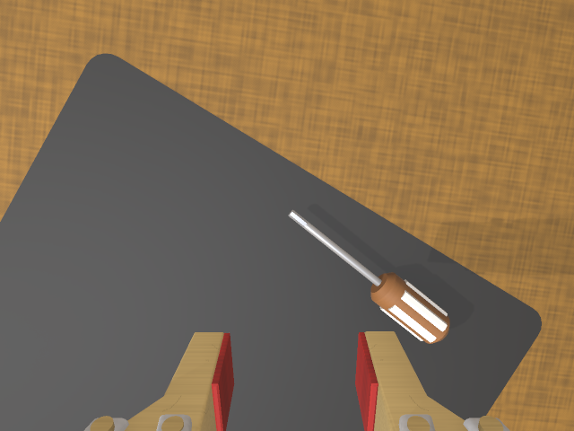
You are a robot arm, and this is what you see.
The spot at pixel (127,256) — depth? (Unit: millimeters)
Roughly 201mm.
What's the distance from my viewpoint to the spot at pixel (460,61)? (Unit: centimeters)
The depth is 20.1cm.
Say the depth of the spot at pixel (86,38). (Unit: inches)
The spot at pixel (86,38) sits about 7.5in away.
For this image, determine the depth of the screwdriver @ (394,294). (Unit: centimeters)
I'd say 19.1cm.
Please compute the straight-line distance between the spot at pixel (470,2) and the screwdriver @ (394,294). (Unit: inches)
Around 6.1in.
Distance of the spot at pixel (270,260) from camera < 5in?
nope
